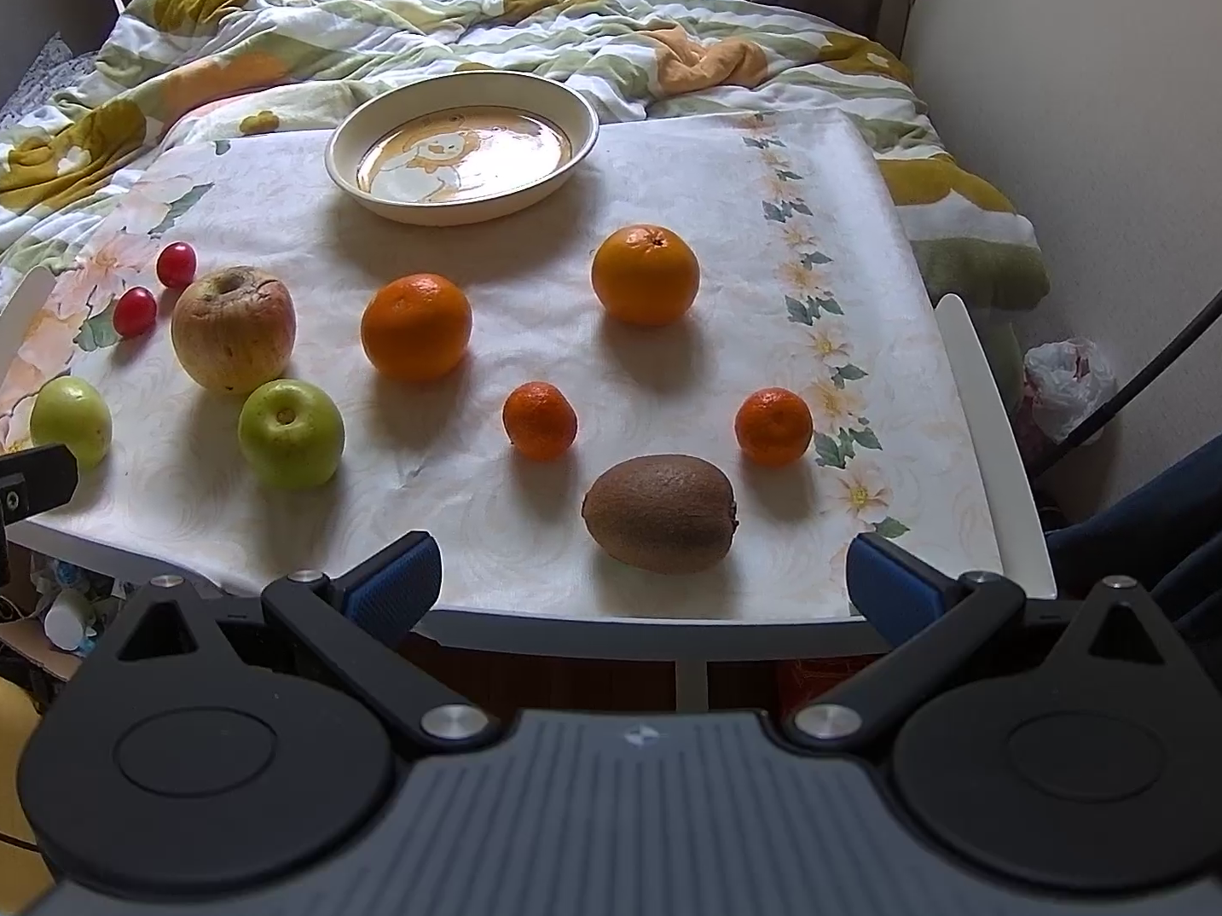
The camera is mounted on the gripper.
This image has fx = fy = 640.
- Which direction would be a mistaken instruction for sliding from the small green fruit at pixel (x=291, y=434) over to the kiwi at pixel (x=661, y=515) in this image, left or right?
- left
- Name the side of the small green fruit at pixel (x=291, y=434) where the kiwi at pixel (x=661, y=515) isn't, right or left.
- left
